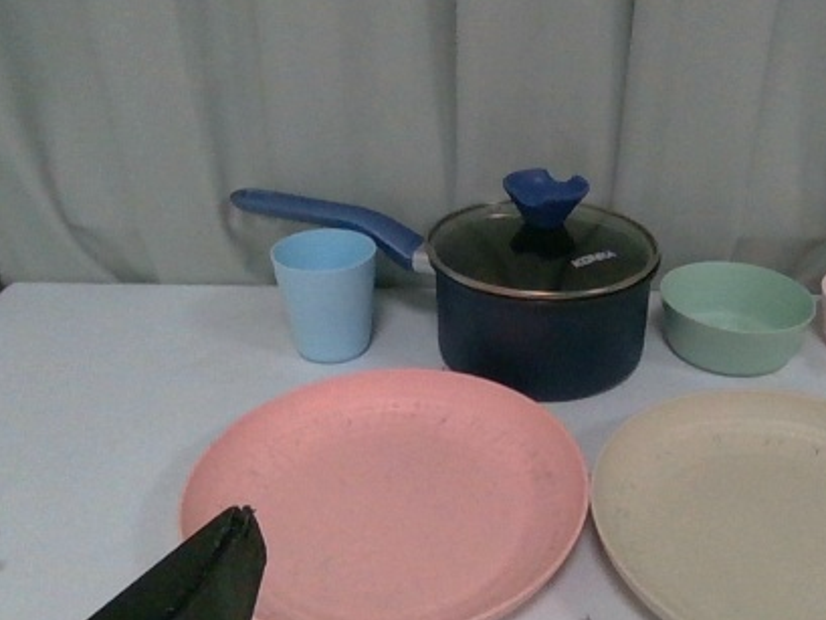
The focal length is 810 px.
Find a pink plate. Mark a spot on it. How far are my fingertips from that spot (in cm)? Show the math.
Where the fingertips would meet: at (570, 514), depth ≈ 10.2 cm
Pink plate: at (417, 499), depth ≈ 48.5 cm
Forward = object depth − fingertip depth = 48.5 − 10.2 = 38.3 cm
Right of the fingertips ≈ -5.9 cm
Down from the fingertips ≈ 7.2 cm
Distance = √(forward² + right² + down²) = √(38.3² + (-5.9)² + 7.2²) = 39.4 cm
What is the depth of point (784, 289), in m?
0.655
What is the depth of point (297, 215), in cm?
63.3
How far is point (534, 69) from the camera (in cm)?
59.5
